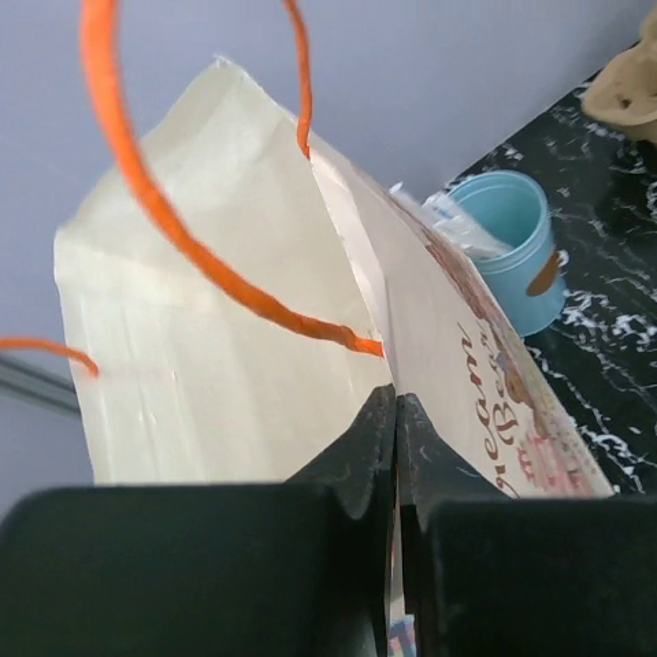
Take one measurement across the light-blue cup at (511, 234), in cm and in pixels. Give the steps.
Actual span ≈ 18.0 cm
Opposite edges: (489, 172), (545, 328)
Span in pixels = sqrt((545 - 489)^2 + (328 - 172)^2) = 166 px
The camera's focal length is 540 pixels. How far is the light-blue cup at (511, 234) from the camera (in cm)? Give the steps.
Distance from the camera = focal length * actual span / span in pixels = 540 * 18.0 / 166 = 58.6 cm
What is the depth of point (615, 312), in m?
0.574
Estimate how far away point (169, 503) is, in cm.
3.3
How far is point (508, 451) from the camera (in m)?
0.222
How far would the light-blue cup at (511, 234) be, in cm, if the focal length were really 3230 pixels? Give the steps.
Distance from the camera = focal length * actual span / span in pixels = 3230 * 18.0 / 166 = 350.2 cm
